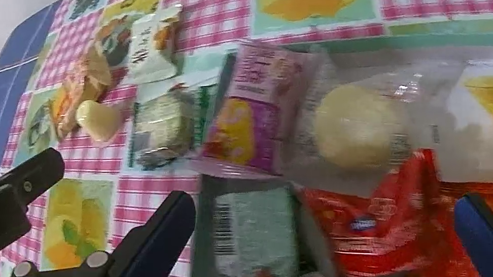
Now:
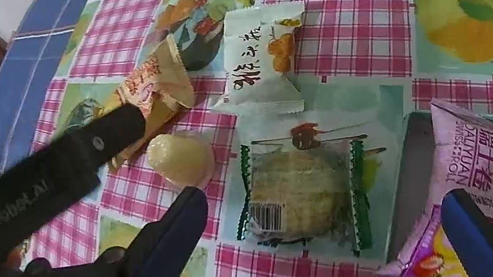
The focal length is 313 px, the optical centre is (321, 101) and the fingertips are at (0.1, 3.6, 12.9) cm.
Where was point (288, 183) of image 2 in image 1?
[154, 116]
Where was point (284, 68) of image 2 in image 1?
[161, 47]
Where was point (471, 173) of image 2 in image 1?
[247, 74]
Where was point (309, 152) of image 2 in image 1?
[169, 95]
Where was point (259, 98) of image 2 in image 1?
[147, 70]
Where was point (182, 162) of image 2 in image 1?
[97, 116]
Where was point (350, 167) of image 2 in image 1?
[197, 103]
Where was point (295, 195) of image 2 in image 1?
[158, 123]
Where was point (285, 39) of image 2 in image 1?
[165, 29]
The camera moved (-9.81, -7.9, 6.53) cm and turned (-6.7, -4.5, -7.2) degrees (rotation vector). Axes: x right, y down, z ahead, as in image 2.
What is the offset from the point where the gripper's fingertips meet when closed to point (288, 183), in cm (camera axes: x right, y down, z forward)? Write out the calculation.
Same point in image 1: (154, 116)
Lens distortion: large, but it has little effect on this depth
Without the rotation = (154, 116) rotated by (6.7, 4.5, 7.2) degrees = (185, 61)
Disparity in y = 61 - 183 = -122 px
Pixels from centre = 61 - 101 = -40 px
Depth = (focal length · move down - pixels from centre · move ahead) / disparity = (313 · (-7.9) - (-40) · 6.53) / (-122) = (-2472.7 - (-261.2)) / (-122) = -2211.5 / (-122) = 18.1 cm
Right of the camera ≈ -2.0 cm
Down from the camera ≈ 4.9 cm
Offset = (right, down, depth) - fingertips = (-2.0, 4.9, 18.1) - (0.1, 3.6, 12.9) = (-2.1, 1.3, 5.2) cm
Between the fingers? no
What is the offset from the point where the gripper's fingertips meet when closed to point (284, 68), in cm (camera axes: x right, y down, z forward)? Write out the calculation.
Same point in image 1: (161, 47)
Lens distortion: too large to triangulate
Depth by eye ≈ 20.7 cm
Right of the camera = (x - centre x) · depth / focal length = (284 - 321) · 20.7 / 313 = -2.4 cm
Down from the camera = (y - centre y) · depth / focal length = (68 - 101) · 20.7 / 313 = -2.2 cm
Offset = (right, down, depth) - fingertips = (-2.4, -2.2, 20.7) - (0.1, 3.6, 12.9) = (-2.5, -5.8, 7.8) cm
Between the fingers? no
